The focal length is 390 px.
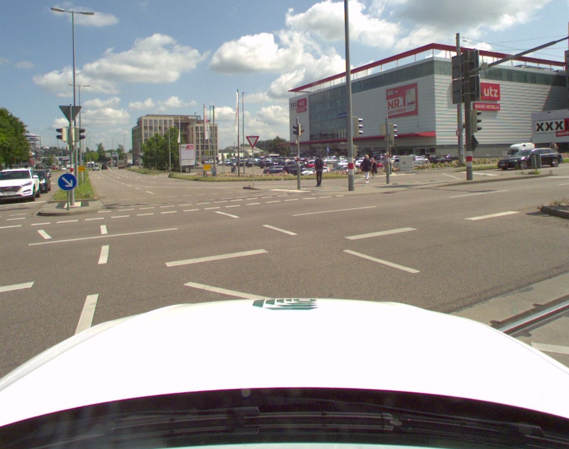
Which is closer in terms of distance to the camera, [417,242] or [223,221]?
[417,242]

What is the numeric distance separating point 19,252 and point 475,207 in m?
10.1

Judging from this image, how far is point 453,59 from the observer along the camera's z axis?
1876 cm

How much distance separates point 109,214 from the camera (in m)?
12.8

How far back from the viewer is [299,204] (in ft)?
41.2

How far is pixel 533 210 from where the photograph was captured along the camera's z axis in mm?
8885

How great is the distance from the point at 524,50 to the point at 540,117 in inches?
1766

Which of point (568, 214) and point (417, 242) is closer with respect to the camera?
point (417, 242)

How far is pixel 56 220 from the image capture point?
1166cm

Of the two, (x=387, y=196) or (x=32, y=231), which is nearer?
(x=32, y=231)

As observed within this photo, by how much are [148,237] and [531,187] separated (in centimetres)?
1322

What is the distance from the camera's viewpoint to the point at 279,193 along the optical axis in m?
17.4

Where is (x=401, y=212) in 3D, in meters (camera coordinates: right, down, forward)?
(2.90, -0.35, 9.84)

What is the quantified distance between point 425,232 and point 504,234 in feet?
4.09

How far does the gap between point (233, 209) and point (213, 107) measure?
4440 cm

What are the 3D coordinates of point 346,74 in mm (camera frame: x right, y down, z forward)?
(2685, -6348, 15982)

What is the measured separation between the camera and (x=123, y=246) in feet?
24.0

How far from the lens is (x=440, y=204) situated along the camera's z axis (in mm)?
10762

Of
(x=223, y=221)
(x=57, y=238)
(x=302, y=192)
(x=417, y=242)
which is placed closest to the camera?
(x=417, y=242)

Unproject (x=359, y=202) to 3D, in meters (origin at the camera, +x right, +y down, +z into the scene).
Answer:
(2.30, -0.70, 12.21)

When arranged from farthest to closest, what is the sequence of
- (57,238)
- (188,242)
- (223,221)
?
(223,221), (57,238), (188,242)

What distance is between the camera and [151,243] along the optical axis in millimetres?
7469

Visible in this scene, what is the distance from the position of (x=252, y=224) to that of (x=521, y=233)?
5245 millimetres
